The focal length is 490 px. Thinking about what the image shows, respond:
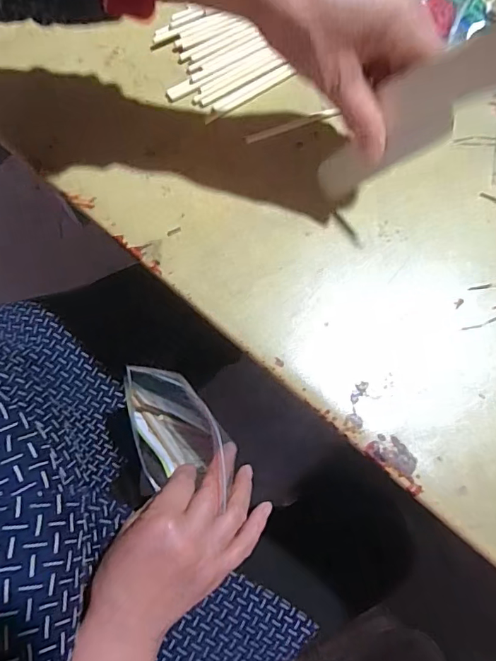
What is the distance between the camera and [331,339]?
0.332m

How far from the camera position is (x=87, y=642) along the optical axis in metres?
0.314

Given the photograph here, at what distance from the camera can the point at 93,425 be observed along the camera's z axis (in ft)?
1.576

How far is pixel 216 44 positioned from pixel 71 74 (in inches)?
4.68

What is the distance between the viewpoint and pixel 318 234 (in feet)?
1.153

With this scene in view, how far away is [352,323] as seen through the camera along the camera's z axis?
336mm

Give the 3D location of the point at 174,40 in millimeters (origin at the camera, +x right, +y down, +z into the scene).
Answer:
(-60, -235, 390)

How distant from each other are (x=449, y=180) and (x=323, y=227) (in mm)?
106

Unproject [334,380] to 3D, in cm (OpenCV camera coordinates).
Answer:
(5.7, 3.3, 32.3)

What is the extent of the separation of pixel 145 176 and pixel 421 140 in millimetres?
194

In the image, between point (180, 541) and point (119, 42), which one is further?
point (119, 42)

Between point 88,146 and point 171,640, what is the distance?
41.6 centimetres

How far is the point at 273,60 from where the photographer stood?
0.389 metres

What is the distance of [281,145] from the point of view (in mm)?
373

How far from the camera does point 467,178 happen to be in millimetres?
367

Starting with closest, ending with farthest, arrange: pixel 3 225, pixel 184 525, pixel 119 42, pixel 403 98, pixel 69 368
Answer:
pixel 403 98 → pixel 184 525 → pixel 119 42 → pixel 69 368 → pixel 3 225

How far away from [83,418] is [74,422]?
17 mm

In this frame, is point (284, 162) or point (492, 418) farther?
point (284, 162)

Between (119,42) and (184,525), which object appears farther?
(119,42)

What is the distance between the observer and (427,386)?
1.061 ft

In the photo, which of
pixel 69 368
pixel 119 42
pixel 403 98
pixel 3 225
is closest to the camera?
pixel 403 98

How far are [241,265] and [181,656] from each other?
0.343 metres

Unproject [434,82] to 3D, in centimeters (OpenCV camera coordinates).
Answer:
(10.2, -13.6, 26.5)
